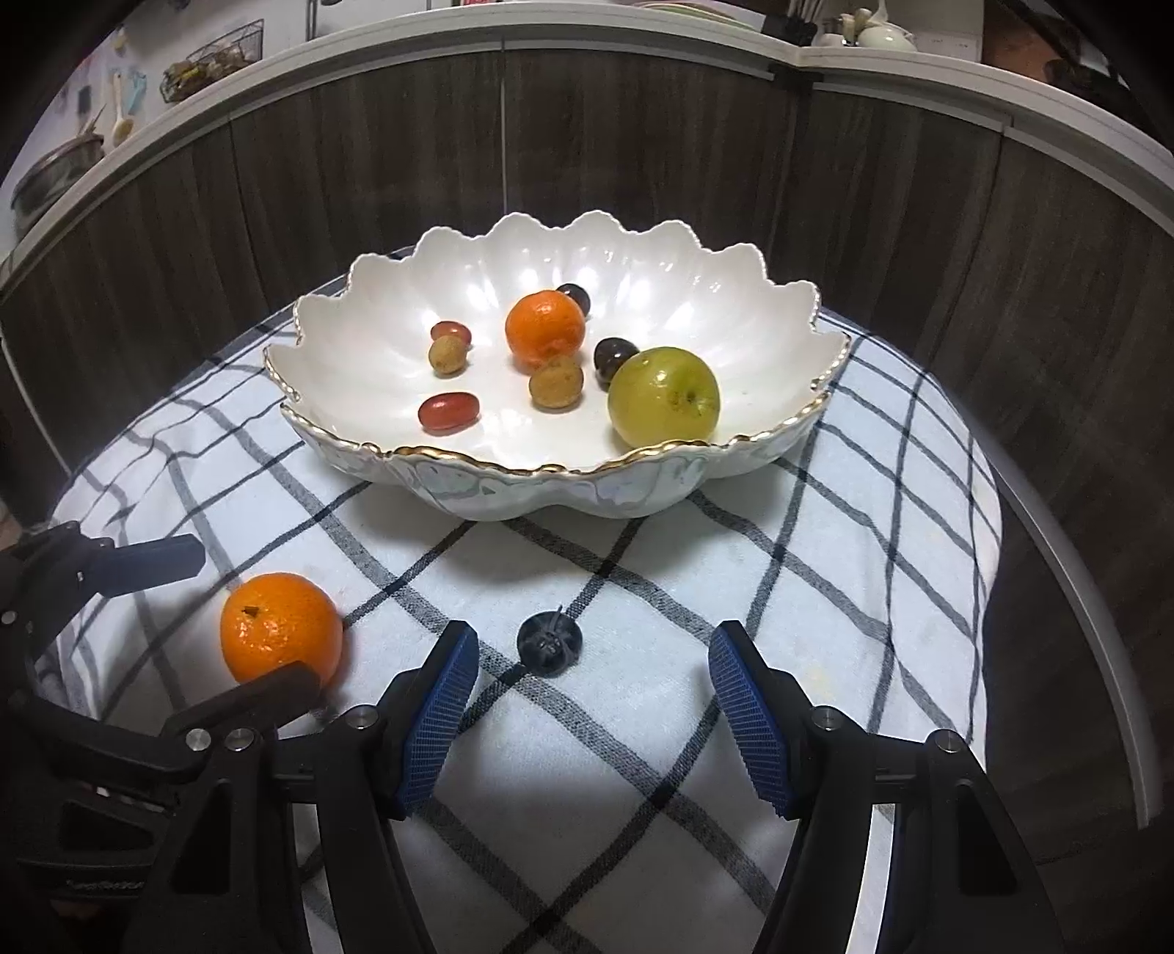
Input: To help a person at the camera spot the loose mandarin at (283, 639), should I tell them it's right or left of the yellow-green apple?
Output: left
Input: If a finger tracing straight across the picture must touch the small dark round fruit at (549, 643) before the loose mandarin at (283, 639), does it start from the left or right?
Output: right
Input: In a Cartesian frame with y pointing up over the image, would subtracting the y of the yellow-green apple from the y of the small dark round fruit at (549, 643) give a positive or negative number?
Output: negative
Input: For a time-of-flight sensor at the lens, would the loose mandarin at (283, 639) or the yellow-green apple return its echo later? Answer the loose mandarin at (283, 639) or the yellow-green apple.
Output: the yellow-green apple
